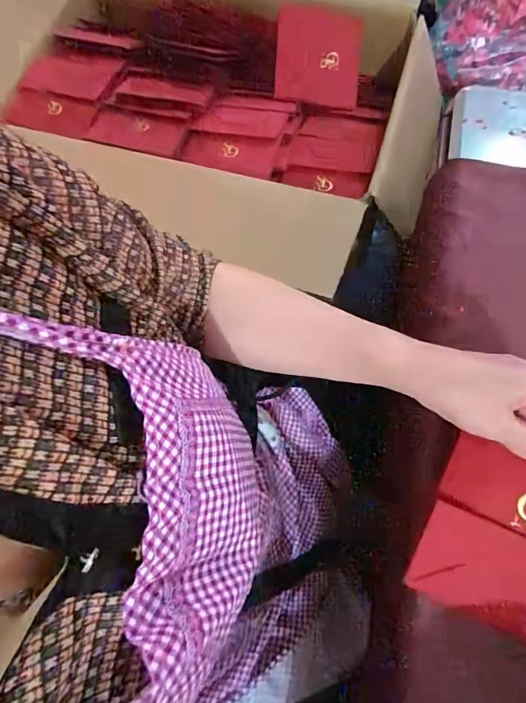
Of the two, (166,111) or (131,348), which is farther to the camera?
(166,111)

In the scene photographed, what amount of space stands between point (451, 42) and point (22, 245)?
903 mm

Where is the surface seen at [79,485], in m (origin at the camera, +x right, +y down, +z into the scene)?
(-0.076, 0.056, 0.202)

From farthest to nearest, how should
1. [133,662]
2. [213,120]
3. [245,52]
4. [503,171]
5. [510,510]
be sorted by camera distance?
[245,52], [213,120], [503,171], [510,510], [133,662]

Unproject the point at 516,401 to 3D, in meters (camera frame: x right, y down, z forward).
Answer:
(0.181, 0.035, 0.286)

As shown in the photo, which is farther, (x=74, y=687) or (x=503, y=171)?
(x=503, y=171)

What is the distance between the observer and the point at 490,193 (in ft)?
1.281

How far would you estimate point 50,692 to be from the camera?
0.643ft

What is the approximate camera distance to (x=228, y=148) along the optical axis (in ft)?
2.161

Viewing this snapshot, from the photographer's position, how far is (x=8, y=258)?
200 mm

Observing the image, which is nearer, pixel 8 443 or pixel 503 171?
pixel 8 443

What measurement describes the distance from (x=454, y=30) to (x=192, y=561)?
101.3 cm

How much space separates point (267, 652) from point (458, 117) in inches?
24.57

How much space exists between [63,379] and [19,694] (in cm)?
12.2

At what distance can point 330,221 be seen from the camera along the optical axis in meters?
0.604

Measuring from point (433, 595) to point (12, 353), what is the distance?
0.321m

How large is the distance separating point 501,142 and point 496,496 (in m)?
0.370

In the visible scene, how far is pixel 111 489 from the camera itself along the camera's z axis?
0.217m

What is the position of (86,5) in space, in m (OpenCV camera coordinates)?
(-0.326, -0.661, 0.849)

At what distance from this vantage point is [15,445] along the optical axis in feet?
0.581

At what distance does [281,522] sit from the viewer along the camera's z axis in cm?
47.4

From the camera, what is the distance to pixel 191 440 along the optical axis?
0.830ft

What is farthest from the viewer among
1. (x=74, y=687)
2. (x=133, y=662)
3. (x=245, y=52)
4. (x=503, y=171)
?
(x=245, y=52)
